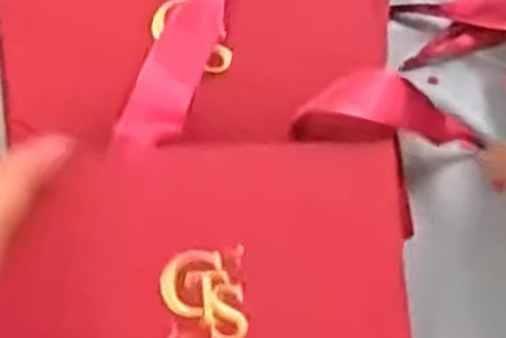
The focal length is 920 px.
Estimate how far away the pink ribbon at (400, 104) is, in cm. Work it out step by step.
Edge pixels: (292, 130), (484, 140)
Actual span ≈ 7.2 cm
Span in the image = √((484 - 292)² + (140 - 130)²) = 192 px
Depth = focal length × actual span / span in the image = 920 × 7.2 / 192 = 34.5 cm
